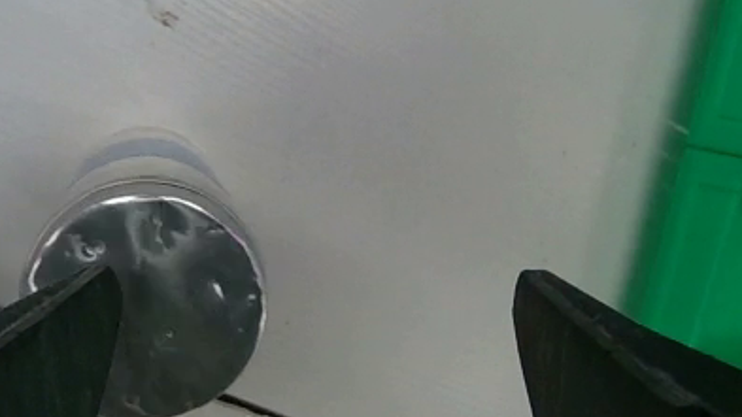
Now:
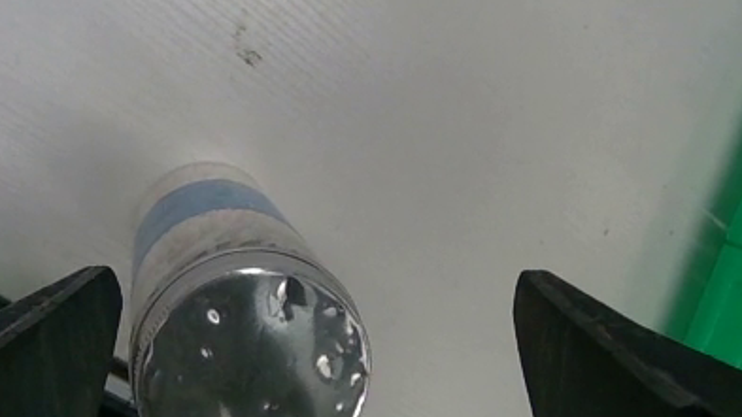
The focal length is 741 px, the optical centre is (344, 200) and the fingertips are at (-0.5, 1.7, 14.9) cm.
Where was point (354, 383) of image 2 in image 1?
[251, 304]
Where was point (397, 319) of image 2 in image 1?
[358, 266]
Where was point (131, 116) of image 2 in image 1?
[53, 91]
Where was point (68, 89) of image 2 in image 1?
out of view
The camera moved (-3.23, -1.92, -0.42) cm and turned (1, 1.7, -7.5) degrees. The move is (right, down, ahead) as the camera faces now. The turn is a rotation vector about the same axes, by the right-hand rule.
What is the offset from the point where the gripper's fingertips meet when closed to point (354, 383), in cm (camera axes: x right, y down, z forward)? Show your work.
In image 1: (251, 304)
Lens distortion: small
With the camera's turn undone = (251, 304) rotated by (-1, -1.7, 7.5) degrees = (215, 303)
Parallax in x = 215 − 354 = -139 px
Pixels from centre = 215 − 344 = -129 px
Depth = (focal length × move right − pixels from centre × move ahead) / parallax = (741 × (-3.23) − (-129) × (-0.42)) / (-139) = (-2393.43 − 54.18) / (-139) = -2447.61 / (-139) = 17.6 cm
Right of the camera = (x − centre x) × depth / focal length = (354 − 344) × 17.6 / 741 = 0.2 cm
Down from the camera = (y − centre y) × depth / focal length = (383 − 200) × 17.6 / 741 = 4.3 cm
From the fingertips = (right, down, depth) − fingertips = (0.2, 4.3, 17.6) − (-0.5, 1.7, 14.9) = (0.7, 2.6, 2.7) cm
Between the fingers? no
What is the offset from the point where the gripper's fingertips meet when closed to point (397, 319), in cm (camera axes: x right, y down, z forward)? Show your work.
In image 1: (358, 266)
Lens distortion: small
With the camera's turn undone = (358, 266) rotated by (-1, -1.7, 7.5) degrees = (326, 279)
Parallax in x = 326 − 397 = -71 px
Pixels from centre = 326 − 344 = -18 px
Depth = (focal length × move right − pixels from centre × move ahead) / parallax = (741 × (-3.23) − (-18) × (-0.42)) / (-71) = (-2393.43 − 7.56) / (-71) = -2400.99 / (-71) = 33.8 cm
Right of the camera = (x − centre x) × depth / focal length = (397 − 344) × 33.8 / 741 = 2.4 cm
Down from the camera = (y − centre y) × depth / focal length = (319 − 200) × 33.8 / 741 = 5.4 cm
From the fingertips = (right, down, depth) − fingertips = (2.4, 5.4, 33.8) − (-0.5, 1.7, 14.9) = (2.9, 3.7, 18.9) cm
Between the fingers? no
